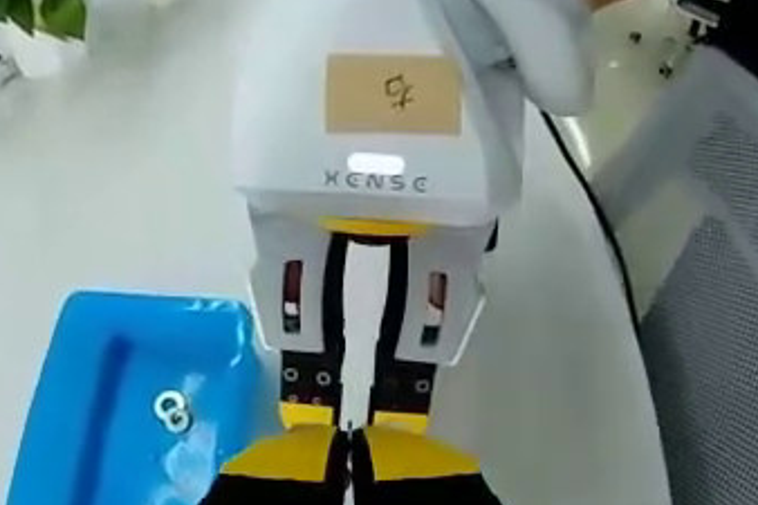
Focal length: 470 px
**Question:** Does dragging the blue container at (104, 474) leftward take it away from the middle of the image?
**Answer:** Yes

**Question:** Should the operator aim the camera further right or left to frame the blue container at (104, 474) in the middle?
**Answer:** Left

